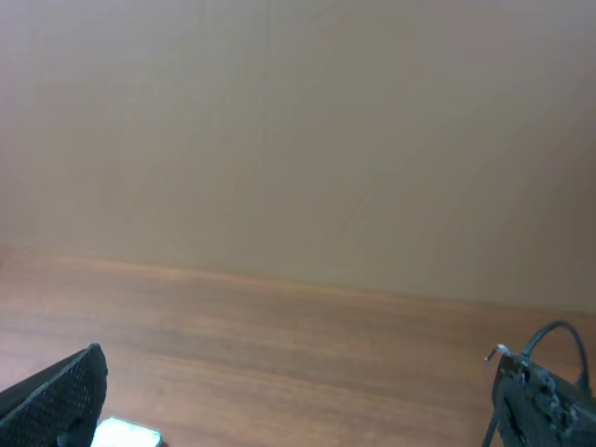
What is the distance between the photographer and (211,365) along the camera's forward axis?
48.2 centimetres

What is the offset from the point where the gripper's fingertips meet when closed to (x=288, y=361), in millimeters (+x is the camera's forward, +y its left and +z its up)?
(395, 12, -134)

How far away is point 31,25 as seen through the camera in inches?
25.83

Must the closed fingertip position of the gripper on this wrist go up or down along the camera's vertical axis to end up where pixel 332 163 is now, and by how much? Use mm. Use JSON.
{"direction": "up", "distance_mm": 127}

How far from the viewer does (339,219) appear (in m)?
0.64

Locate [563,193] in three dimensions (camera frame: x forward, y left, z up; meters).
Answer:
(0.556, -0.371, 0.043)

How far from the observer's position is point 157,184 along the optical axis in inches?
27.49

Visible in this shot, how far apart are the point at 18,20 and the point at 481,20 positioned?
2.347ft

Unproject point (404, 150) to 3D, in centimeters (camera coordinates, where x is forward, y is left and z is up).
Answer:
(58.6, -15.5, 10.6)

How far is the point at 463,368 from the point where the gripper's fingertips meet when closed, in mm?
453

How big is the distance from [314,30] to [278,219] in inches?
11.36

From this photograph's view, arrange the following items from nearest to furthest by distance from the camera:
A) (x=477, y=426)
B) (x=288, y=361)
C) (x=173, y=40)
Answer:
(x=477, y=426) → (x=288, y=361) → (x=173, y=40)

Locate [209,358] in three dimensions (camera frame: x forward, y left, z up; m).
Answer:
(0.495, 0.109, -0.165)

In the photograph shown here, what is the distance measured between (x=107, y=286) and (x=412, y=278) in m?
0.50

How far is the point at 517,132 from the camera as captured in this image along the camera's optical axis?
1.785 ft

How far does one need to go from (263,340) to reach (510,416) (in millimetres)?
467

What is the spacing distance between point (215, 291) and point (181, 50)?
380 mm

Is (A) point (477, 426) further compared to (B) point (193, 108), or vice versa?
(B) point (193, 108)

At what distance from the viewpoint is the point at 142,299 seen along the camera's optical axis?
63.2 cm

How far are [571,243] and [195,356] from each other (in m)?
0.55

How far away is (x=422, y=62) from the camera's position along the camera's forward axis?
0.54m

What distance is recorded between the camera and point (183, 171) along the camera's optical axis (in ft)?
2.23

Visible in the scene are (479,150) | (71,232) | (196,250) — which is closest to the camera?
(479,150)

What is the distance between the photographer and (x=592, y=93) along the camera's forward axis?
510 millimetres

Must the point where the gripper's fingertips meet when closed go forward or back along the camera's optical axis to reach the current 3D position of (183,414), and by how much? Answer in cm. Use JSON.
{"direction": "forward", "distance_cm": 31.5}

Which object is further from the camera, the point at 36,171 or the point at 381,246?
the point at 36,171

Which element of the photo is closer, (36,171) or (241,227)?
(241,227)
